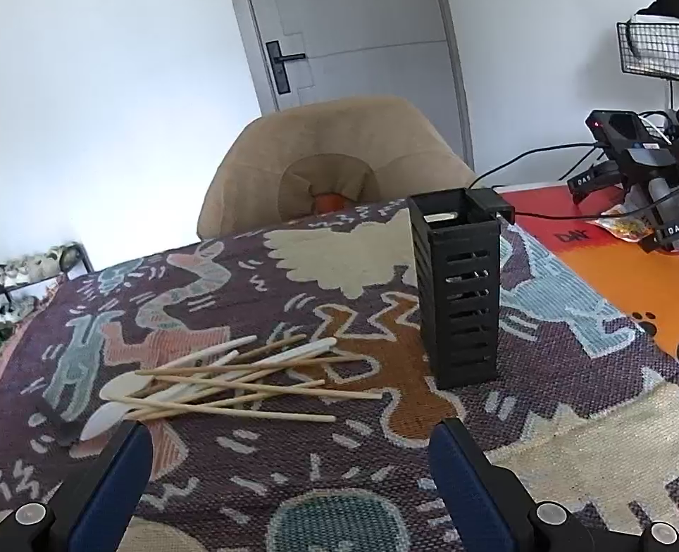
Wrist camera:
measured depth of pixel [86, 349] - 42.7 cm
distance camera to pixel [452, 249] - 25.1 cm
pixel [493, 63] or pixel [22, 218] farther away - Pixel [22, 218]
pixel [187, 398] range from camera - 31.9 cm
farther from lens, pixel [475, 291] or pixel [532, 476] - Pixel [475, 291]
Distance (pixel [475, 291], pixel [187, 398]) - 23.0 cm
